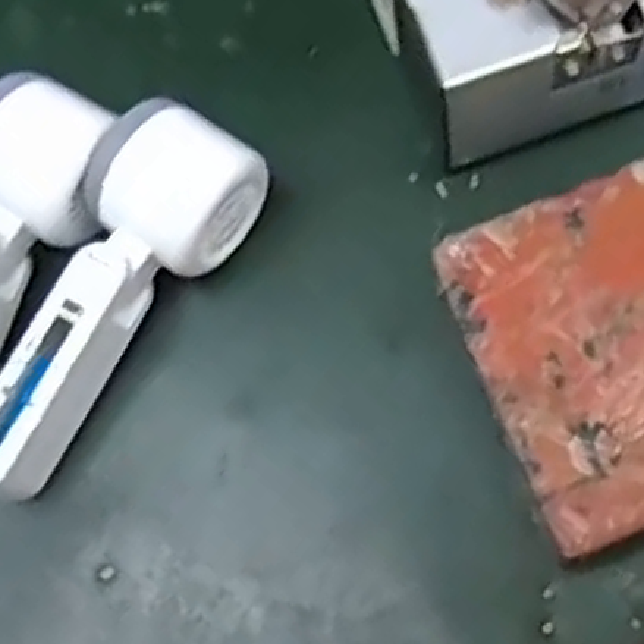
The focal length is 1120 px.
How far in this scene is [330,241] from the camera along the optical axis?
1.584 ft

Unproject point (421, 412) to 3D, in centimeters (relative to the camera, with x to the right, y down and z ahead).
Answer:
(4.1, 3.7, 46.1)

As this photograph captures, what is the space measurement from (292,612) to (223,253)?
0.146m

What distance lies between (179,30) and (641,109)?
21.5 centimetres

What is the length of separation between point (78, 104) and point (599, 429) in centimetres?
24.9

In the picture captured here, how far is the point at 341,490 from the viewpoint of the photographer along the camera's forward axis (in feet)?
1.494

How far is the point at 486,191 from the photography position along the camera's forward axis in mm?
487

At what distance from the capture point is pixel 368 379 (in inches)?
18.34

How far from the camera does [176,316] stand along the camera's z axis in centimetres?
48.0

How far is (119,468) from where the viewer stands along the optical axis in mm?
472

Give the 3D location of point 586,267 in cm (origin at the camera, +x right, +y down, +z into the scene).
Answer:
(10.2, -2.1, 42.4)

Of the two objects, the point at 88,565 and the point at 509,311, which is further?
the point at 88,565

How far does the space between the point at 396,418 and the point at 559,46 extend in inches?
6.41

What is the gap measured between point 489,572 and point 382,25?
0.791ft

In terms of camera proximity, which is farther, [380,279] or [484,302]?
[380,279]

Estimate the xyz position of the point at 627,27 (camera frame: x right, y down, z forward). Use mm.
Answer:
(119, -115, 420)

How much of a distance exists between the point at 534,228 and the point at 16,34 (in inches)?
10.55

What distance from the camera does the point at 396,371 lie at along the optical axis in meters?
0.466

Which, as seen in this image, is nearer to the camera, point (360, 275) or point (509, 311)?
point (509, 311)

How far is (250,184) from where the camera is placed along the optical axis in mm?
469

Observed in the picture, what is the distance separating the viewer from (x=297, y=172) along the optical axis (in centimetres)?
49.2
